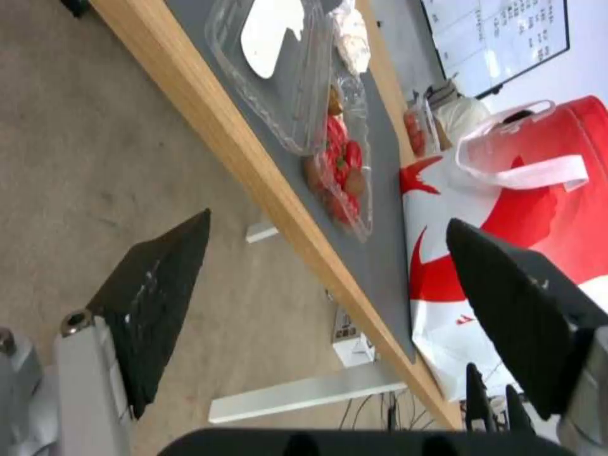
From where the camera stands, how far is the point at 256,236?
4.403 ft

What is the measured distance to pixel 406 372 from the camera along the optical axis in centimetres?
44.2

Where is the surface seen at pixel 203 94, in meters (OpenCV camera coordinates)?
(-0.065, -0.067, 0.202)

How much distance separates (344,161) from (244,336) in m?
0.996

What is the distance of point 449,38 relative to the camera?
3090 mm

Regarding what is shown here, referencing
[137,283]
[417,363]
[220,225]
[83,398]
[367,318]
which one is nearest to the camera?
[83,398]

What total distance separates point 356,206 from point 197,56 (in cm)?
17.9

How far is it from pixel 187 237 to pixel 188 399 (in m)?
0.956

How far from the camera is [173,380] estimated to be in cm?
90.5

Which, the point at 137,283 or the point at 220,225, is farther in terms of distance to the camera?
the point at 220,225

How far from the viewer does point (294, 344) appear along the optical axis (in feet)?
4.771

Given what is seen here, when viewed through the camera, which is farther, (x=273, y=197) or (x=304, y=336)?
(x=304, y=336)

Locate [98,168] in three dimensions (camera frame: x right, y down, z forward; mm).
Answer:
(-577, -132, 865)

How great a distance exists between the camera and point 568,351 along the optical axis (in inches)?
2.76

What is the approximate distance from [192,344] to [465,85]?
354.5cm

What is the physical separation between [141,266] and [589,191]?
0.467m

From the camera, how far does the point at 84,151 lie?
844mm

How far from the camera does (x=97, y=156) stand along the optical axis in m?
0.871

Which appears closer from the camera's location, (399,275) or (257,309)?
(399,275)

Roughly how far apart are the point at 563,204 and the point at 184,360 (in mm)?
951

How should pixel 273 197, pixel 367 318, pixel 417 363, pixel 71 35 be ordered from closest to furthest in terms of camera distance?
1. pixel 273 197
2. pixel 367 318
3. pixel 417 363
4. pixel 71 35

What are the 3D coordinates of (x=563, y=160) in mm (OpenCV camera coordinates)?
(310, -62, 362)

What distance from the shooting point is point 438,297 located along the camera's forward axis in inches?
17.47
